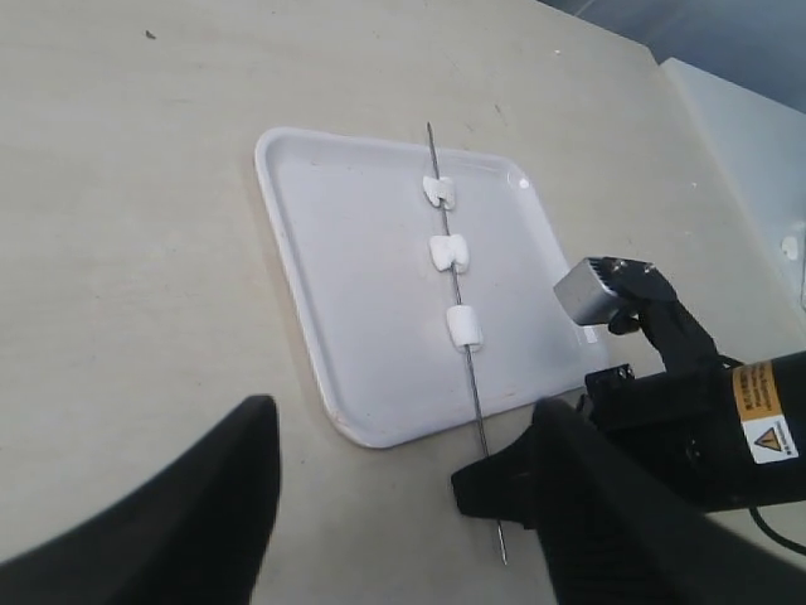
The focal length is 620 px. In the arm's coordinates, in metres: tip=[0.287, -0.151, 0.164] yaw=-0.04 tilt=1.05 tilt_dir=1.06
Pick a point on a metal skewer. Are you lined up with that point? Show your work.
Metal skewer: pixel (443, 211)
Spot straight below the gripper: (123, 535)
Error right in the image ≈ 0.172 m
Error up in the image ≈ 0.227 m
Image right, in the arm's axes = (cos(yaw), sin(yaw)) = (cos(-0.04), sin(-0.04)) = (0.999, -0.040)
Image up, in the arm's axes = (-sin(yaw), cos(yaw)) = (0.040, 0.999)
Move = error right × image right + error up × image up = 0.172 × (0.999, -0.040) + 0.227 × (0.040, 0.999) = (0.181, 0.220) m
Target = tip + move = (0.287, -0.151) + (0.181, 0.220) = (0.468, 0.069) m
Length of the move = √(0.181² + 0.220²) = 0.285 m
Lined up (within 0.02 m)? 0.285 ≥ 0.02, so no
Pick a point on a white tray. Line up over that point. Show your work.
White tray: pixel (354, 219)
Spot straight below the gripper: (123, 535)
Error right in the image ≈ 0.098 m
Error up in the image ≈ 0.187 m
Image right, in the arm's axes = (cos(yaw), sin(yaw)) = (cos(-0.04), sin(-0.04)) = (0.999, -0.040)
Image up, in the arm's axes = (-sin(yaw), cos(yaw)) = (0.040, 0.999)
Move = error right × image right + error up × image up = 0.098 × (0.999, -0.040) + 0.187 × (0.040, 0.999) = (0.105, 0.183) m
Target = tip + move = (0.287, -0.151) + (0.105, 0.183) = (0.392, 0.032) m
Length of the move = √(0.105² + 0.183²) = 0.211 m
Already lined up (within 0.02 m)? 0.211 ≥ 0.02, so no
